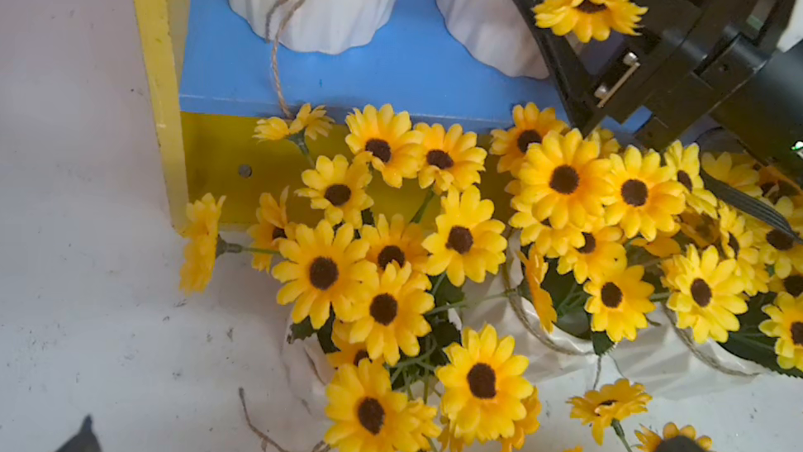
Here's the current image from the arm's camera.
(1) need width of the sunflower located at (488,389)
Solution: 32 millimeters
